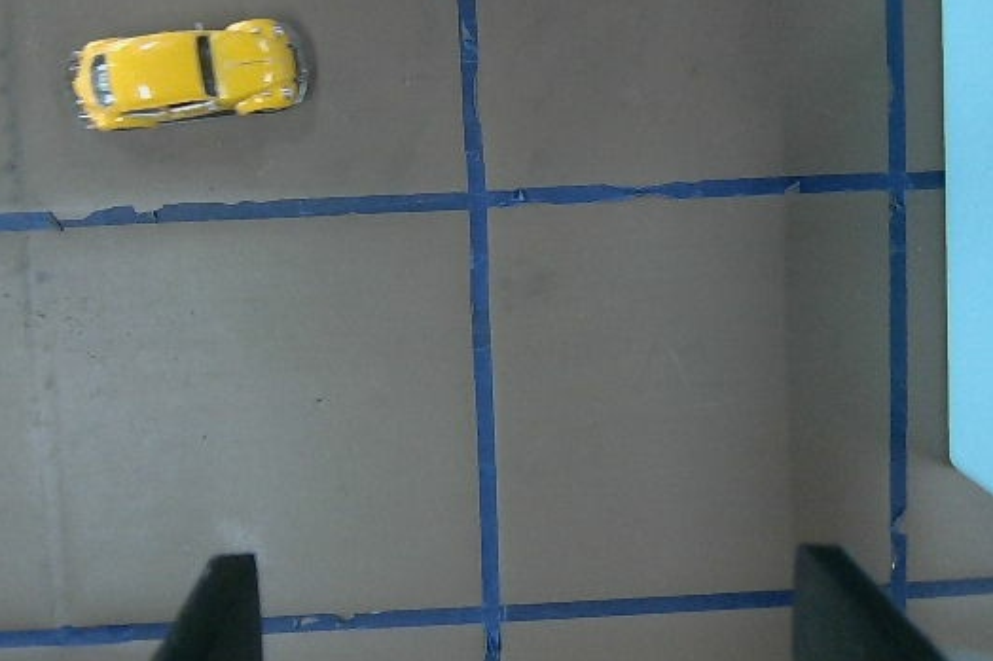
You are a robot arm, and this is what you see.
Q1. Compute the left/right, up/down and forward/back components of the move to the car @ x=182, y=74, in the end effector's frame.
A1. Left 15.6 centimetres / up 12.4 centimetres / forward 31.3 centimetres.

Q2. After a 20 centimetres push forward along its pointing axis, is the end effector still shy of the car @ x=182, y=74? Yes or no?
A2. Yes.

